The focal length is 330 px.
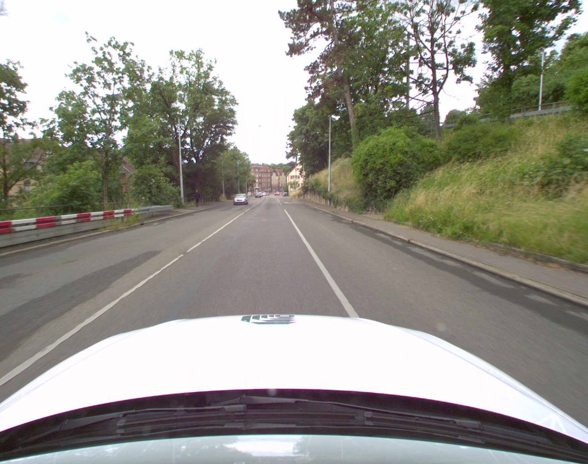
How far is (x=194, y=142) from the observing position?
40074 millimetres

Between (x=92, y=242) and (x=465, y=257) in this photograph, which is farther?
(x=92, y=242)

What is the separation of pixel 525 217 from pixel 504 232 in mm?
772

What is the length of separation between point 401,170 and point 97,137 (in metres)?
20.2

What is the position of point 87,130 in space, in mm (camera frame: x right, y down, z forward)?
(-13413, -6495, 19332)

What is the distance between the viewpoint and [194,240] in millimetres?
10170

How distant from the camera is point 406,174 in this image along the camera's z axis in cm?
1913

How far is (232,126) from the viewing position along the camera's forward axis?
38.8m

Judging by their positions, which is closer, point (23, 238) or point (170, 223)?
point (23, 238)

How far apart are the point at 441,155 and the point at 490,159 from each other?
325cm

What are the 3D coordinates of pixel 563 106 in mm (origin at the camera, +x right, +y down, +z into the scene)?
(13874, -6501, 17585)

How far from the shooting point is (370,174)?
64.4 feet

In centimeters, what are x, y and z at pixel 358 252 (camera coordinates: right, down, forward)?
(158, 47, 845)

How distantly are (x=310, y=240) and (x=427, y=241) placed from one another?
3.36 m

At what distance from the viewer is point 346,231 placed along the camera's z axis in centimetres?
1277

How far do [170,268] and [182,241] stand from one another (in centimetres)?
390

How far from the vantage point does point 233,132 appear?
38.9 metres

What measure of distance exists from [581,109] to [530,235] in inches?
538

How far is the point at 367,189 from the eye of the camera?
20.7m

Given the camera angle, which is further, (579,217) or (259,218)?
(259,218)

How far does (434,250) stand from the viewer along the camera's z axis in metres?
8.82

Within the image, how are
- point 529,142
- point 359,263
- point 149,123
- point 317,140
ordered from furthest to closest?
point 317,140 → point 149,123 → point 529,142 → point 359,263

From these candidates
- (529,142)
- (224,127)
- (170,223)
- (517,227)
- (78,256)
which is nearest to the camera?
(78,256)
